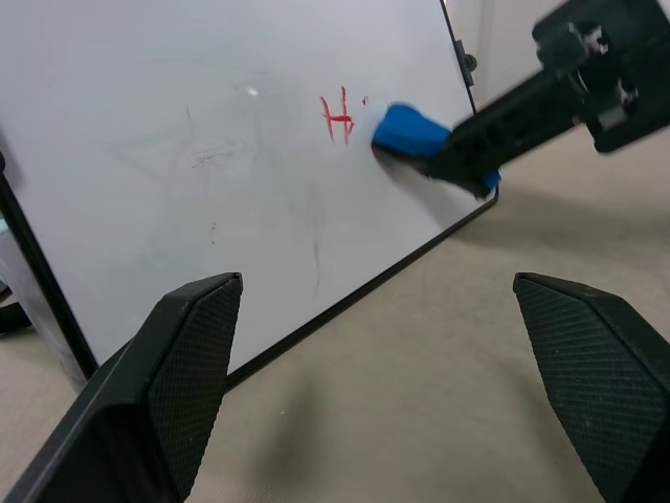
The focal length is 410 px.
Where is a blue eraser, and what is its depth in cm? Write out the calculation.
Pixel: (408, 133)
Edge pixels: (382, 119), (438, 152)
Size in the image = sqrt((438 - 382)**2 + (152 - 119)**2) = 65 px
Physical size ~ 3.4 cm
Distance = focal length * physical size / size in the image = 410 * 3.4 / 65 = 21.4 cm
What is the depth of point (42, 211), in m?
0.12
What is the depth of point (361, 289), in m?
0.20
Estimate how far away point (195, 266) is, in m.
0.15
